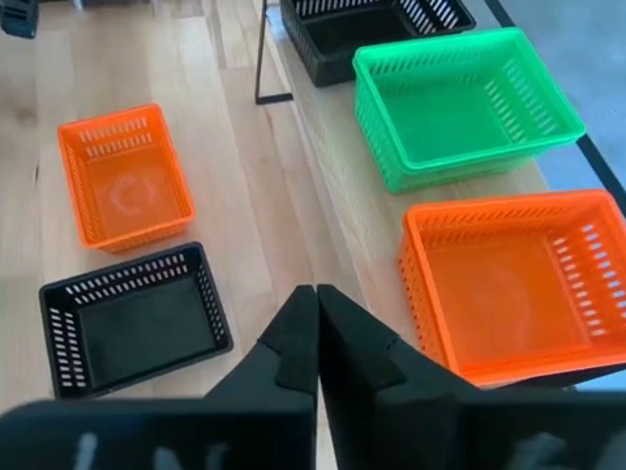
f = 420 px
The spot at (14, 94) has a depth from the camera of 51 centimetres.
The spot at (617, 246) is at a depth of 30 centimetres.
From the lens, the spot at (472, 80) is about 39 centimetres away.
The camera sees the spot at (556, 308) at a depth of 33 centimetres.
